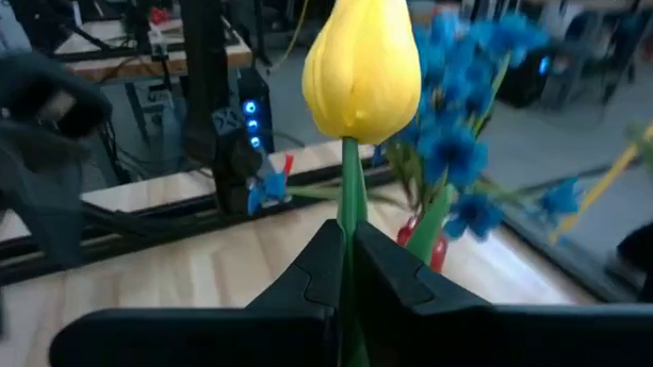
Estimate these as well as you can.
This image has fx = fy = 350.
| nearer of the yellow tulip @ x=361, y=65 and the spot at pixel x=404, y=277 | spot at pixel x=404, y=277 |
| farther item, the spot at pixel x=556, y=88 vs the spot at pixel x=249, y=217 | spot at pixel x=556, y=88 |
| depth separation the spot at pixel x=385, y=102 to the spot at pixel x=165, y=77 (cm) | 122.5 |
| depth at the spot at pixel x=600, y=152 (cm) | 231.3 |
| the yellow tulip @ x=361, y=65 to the spot at pixel x=600, y=152 dist (cm) | 286.0 |
| camera depth of the spot at pixel x=28, y=65 (cm) | 17.3 |
